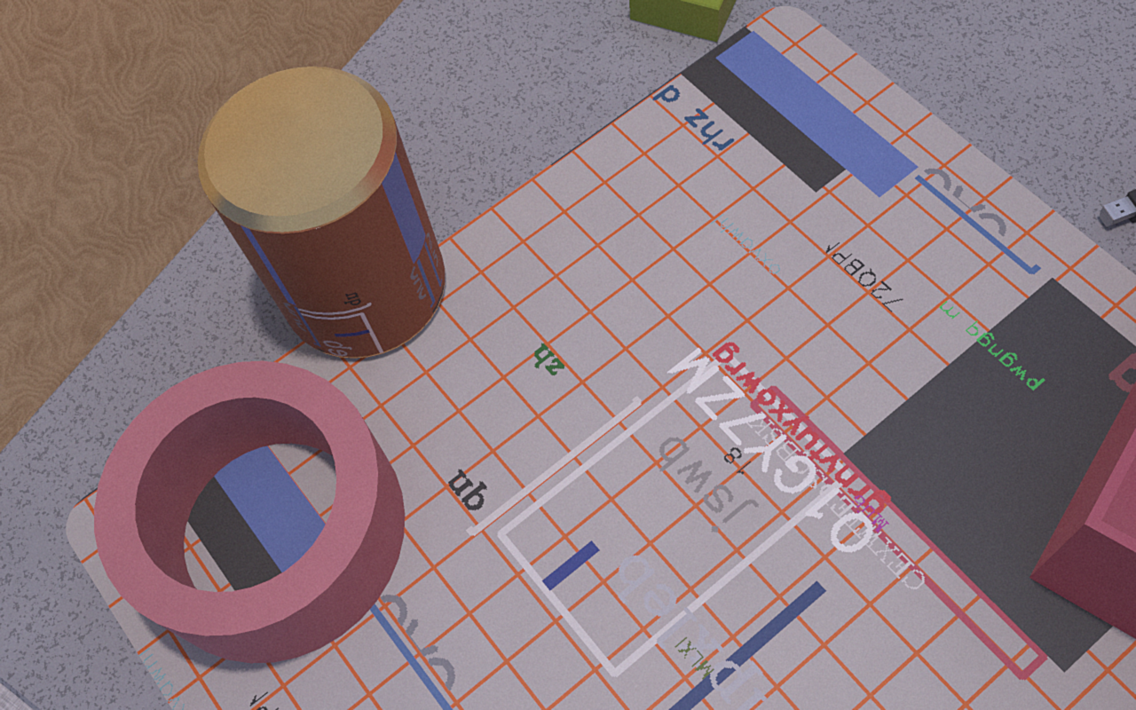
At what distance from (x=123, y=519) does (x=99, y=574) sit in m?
0.057

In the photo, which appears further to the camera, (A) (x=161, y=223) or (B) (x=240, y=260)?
(A) (x=161, y=223)

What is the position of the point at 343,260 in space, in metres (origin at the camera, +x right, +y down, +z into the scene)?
(-0.084, -0.035, 0.431)

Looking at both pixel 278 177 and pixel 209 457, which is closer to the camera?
pixel 278 177

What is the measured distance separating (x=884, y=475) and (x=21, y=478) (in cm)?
36.1

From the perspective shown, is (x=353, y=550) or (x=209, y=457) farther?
(x=209, y=457)

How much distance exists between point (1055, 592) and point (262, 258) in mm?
323

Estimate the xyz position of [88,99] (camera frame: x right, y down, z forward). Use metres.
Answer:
(-0.287, -0.153, 0.692)

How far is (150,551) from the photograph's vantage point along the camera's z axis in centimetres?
42.8

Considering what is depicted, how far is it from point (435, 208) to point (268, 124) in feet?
0.404

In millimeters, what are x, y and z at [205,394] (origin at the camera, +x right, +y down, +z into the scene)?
(-140, 15, 448)

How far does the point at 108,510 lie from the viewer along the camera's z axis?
43.0cm

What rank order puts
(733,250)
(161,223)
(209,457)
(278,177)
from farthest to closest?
(161,223)
(733,250)
(209,457)
(278,177)

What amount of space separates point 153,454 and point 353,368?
95 mm

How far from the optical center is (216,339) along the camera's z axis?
51.6 cm

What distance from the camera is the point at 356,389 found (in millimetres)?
498

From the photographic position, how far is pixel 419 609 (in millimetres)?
453

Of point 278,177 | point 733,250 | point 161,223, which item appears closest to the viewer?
point 278,177

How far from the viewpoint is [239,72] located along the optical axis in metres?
0.795

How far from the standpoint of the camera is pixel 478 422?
19.13 inches

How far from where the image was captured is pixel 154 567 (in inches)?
16.49

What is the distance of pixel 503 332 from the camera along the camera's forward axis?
504 millimetres

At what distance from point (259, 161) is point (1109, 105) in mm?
380
